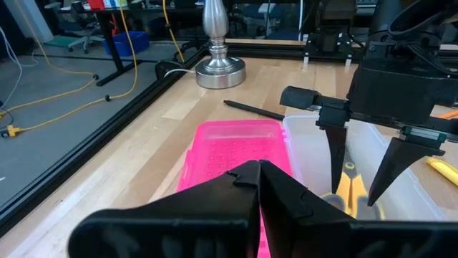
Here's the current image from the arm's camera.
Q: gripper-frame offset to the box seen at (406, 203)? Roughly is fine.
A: Right by 19 centimetres, then down by 12 centimetres, then forward by 13 centimetres
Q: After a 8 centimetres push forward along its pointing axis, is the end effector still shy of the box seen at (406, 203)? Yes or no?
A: Yes
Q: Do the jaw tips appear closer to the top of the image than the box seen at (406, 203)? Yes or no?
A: Yes
